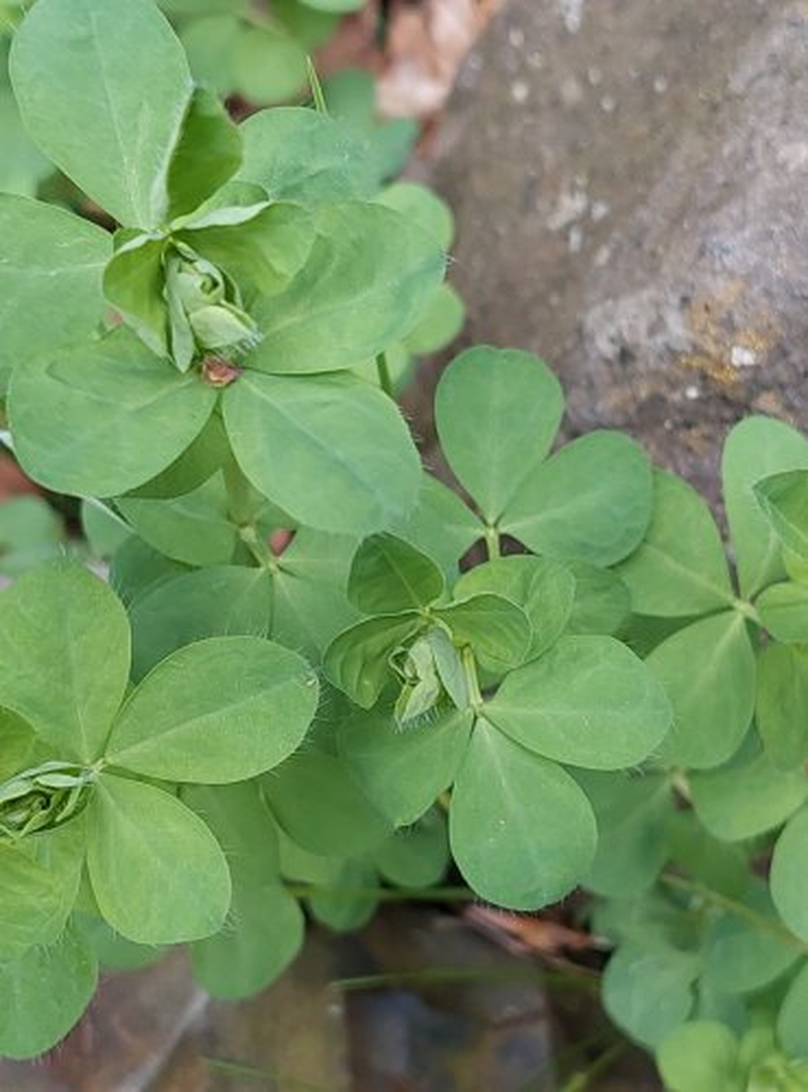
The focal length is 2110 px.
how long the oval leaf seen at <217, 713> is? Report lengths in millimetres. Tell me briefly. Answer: It comes to about 15mm.
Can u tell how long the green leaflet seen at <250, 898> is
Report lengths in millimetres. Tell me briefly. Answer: Somewhere around 18mm.
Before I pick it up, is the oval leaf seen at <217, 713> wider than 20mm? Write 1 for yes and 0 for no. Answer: 0
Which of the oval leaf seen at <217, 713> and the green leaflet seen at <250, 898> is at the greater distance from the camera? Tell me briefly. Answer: The green leaflet is the more distant one.
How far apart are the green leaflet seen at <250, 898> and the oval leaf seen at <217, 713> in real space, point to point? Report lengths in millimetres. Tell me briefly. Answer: Looks like 39mm.
